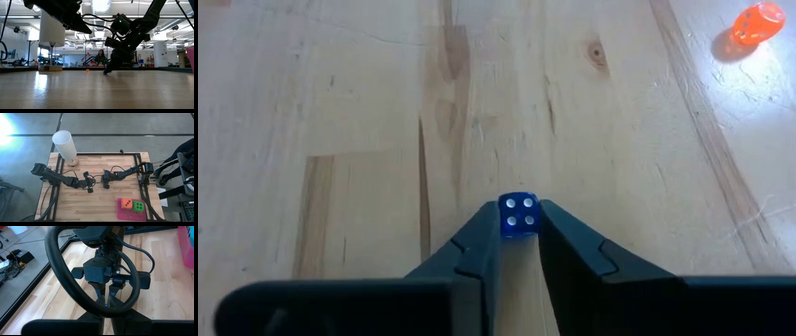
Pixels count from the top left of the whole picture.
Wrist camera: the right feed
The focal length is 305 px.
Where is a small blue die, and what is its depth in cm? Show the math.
Location: (516, 217)
Edges: (519, 193), (519, 236)
Size in pixels = 236 − 193 = 43 px
Actual size ≈ 1.5 cm
Depth = focal length × actual size ÷ size in pixels = 305 × 1.5 ÷ 43 = 10.6 cm
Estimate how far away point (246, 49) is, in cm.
13.4
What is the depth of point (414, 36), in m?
0.142
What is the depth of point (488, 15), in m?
0.149
